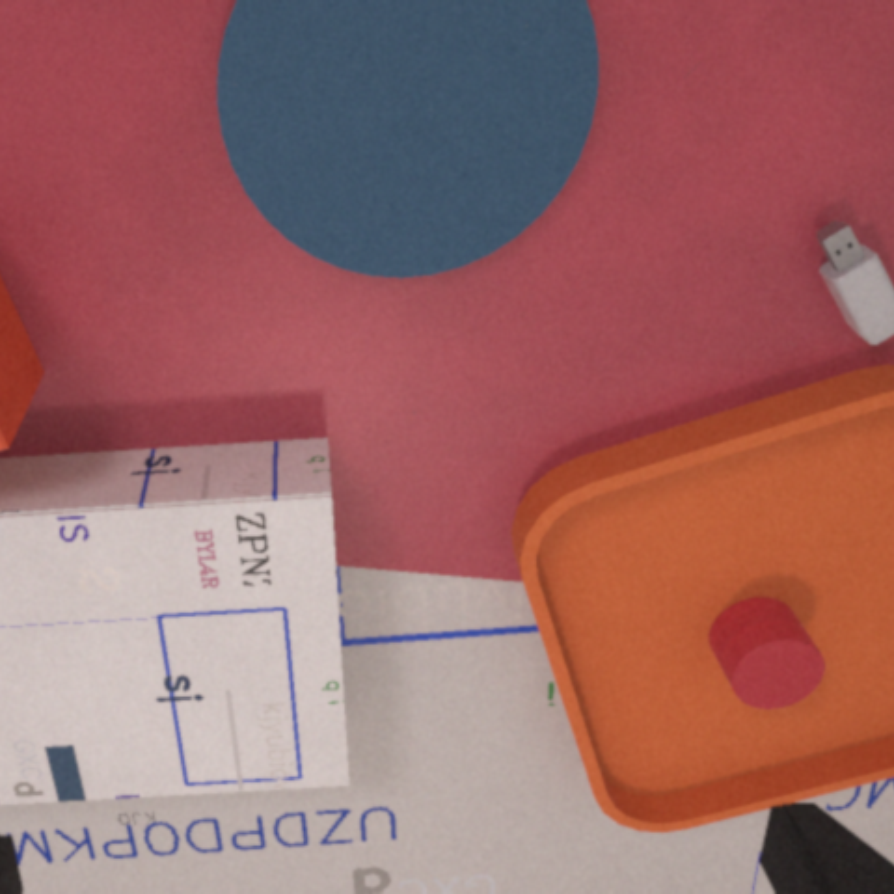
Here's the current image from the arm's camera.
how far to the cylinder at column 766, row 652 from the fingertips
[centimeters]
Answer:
26 cm
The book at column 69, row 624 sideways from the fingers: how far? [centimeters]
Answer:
8 cm left
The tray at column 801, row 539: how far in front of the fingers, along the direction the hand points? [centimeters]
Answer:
20 cm
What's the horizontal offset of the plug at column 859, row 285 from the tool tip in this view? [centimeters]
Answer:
15 cm right
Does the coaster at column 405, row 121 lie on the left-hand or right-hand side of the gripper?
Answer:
right
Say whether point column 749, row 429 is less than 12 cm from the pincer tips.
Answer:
no
